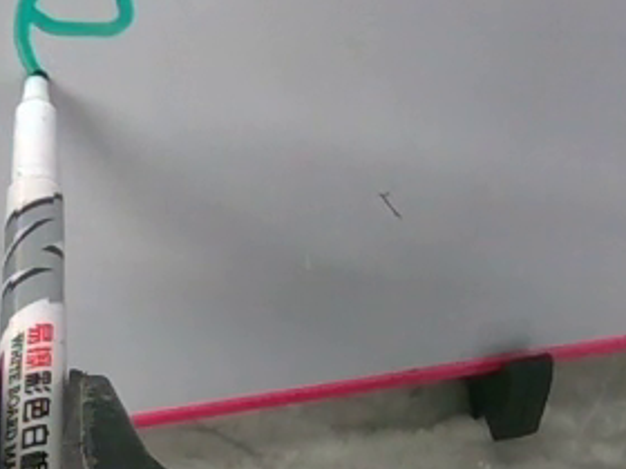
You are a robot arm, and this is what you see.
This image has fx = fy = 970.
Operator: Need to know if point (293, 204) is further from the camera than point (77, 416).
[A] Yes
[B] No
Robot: A
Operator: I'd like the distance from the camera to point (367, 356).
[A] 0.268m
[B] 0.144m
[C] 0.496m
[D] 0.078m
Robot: A
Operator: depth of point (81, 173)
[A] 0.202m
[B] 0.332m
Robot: A
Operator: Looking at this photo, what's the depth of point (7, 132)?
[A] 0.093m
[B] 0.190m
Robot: B
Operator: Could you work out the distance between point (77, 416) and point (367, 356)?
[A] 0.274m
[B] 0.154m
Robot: B
